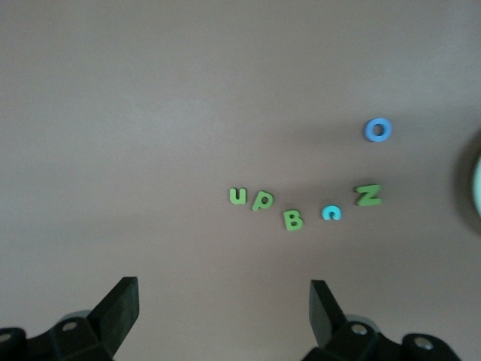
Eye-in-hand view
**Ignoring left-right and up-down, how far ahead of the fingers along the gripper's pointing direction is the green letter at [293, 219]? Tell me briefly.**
Still 11.2in.

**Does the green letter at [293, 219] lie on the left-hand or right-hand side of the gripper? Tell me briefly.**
It's right for the green letter at [293, 219].

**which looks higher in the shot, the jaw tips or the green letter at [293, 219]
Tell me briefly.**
The green letter at [293, 219] is higher in the shot.

